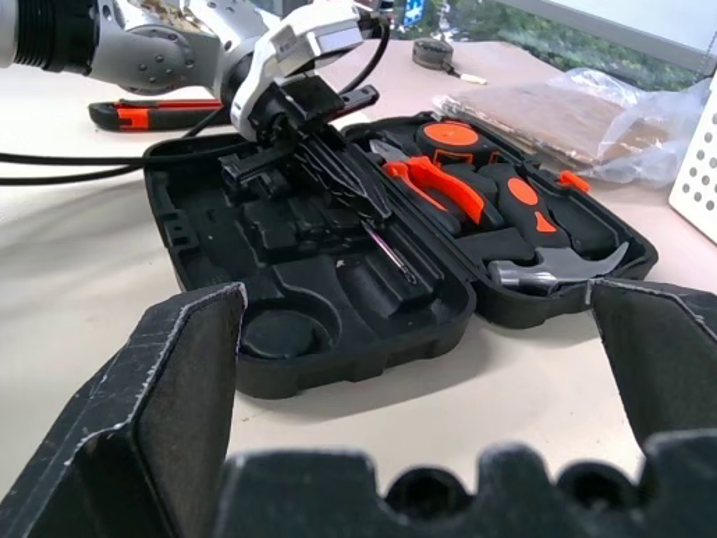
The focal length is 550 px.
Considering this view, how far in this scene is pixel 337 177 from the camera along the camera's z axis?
1.159 feet

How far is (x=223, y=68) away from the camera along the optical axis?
1.186ft

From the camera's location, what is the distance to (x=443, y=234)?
0.338m

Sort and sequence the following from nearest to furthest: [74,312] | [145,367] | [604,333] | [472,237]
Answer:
[145,367]
[604,333]
[74,312]
[472,237]

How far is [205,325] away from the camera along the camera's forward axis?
0.082m

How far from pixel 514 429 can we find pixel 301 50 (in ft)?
0.770

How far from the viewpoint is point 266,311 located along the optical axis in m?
0.280

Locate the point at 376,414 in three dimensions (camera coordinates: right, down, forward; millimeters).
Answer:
(9, 67, 253)

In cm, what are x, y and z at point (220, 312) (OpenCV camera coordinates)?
(-2.2, 0.7, 9.0)

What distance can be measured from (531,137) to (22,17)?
1.262 ft

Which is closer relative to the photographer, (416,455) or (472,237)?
(416,455)

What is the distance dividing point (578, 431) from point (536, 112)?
1.230 feet

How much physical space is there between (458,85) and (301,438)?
55.1 cm

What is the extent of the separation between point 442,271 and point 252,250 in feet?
0.357

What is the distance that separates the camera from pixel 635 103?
0.558 metres

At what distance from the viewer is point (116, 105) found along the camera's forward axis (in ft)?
1.537

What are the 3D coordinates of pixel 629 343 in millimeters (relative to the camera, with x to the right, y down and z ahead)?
(44, 12, 85)

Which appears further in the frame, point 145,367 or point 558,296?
point 558,296

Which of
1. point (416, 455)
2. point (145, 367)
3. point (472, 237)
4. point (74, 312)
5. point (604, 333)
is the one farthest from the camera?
point (472, 237)

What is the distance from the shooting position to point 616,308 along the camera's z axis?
0.090m

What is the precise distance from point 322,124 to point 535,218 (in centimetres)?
15.3

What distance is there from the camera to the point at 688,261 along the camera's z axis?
0.388 meters
